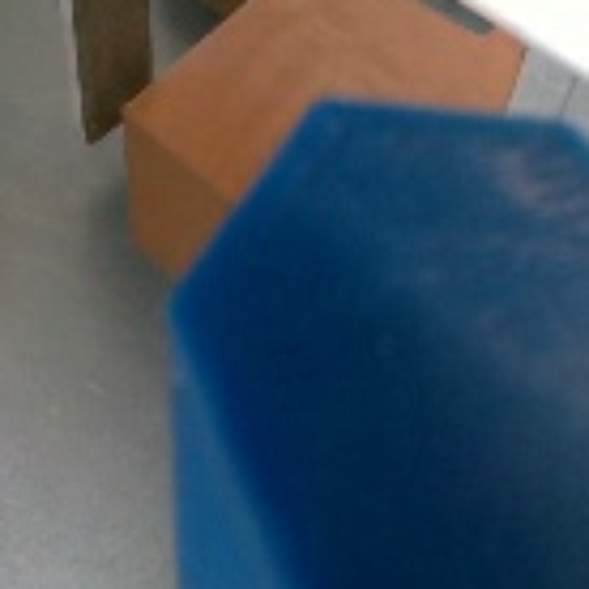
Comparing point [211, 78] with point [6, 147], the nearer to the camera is point [211, 78].
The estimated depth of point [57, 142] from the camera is 0.176 m.
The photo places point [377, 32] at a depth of 0.162 m.
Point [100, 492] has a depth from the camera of 0.127 m.
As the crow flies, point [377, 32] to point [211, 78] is 0.041 m.
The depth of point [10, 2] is 0.206 m.
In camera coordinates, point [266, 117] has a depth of 0.143 m.
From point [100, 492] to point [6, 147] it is 0.085 m.
